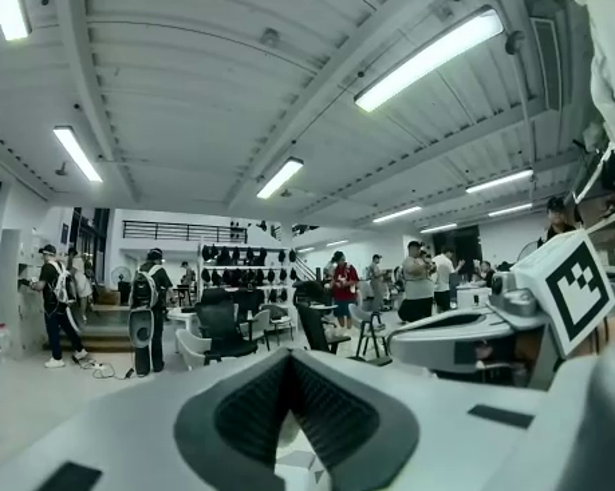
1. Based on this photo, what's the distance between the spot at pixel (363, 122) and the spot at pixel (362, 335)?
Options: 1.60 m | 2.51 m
2.51 m
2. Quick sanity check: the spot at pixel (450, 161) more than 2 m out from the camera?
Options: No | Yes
Yes
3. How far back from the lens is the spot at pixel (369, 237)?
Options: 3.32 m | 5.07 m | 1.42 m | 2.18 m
5.07 m
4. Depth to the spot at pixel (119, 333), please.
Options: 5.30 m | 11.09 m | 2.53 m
2.53 m
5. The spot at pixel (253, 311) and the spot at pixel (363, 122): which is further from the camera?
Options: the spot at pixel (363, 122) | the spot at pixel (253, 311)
the spot at pixel (253, 311)
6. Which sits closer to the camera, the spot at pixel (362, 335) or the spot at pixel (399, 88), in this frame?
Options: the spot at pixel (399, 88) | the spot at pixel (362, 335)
the spot at pixel (399, 88)
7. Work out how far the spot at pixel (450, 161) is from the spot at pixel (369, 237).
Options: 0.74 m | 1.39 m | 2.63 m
2.63 m
